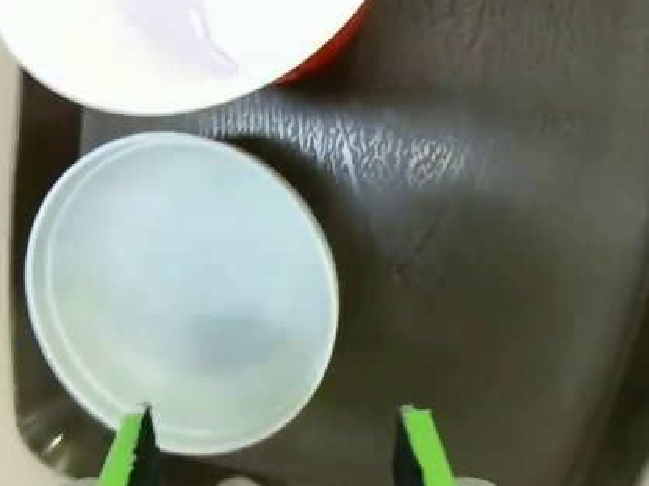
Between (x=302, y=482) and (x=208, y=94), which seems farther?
(x=302, y=482)

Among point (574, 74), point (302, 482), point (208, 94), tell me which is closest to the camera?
point (208, 94)

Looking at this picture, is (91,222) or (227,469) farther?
(227,469)

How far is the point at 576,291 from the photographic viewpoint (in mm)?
214

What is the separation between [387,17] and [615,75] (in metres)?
0.091

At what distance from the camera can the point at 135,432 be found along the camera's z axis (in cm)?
12.4

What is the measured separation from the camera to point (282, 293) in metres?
0.223

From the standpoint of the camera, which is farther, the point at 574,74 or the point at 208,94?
the point at 574,74

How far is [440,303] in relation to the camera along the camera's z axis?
22.3cm

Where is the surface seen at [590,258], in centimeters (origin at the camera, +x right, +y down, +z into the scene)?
(10.7, 0.5, 21.1)

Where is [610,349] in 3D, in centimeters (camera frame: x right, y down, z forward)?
(12.2, 4.3, 21.7)

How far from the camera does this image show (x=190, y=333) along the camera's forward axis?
23.3 centimetres

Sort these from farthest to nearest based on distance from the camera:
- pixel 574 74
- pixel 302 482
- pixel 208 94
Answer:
pixel 302 482 > pixel 574 74 > pixel 208 94

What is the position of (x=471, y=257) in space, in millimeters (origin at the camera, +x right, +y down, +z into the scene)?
(58, 5, 217)

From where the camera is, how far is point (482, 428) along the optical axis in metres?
0.231

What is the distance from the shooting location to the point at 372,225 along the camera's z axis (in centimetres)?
22.0

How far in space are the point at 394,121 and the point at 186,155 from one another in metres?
0.078

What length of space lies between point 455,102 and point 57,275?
0.537 feet

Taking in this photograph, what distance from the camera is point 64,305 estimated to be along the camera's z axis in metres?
0.200

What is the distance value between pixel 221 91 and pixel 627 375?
0.675 ft

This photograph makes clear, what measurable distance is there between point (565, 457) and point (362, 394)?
99mm

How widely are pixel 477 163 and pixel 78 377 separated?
0.567 feet

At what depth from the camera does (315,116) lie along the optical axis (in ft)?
0.703
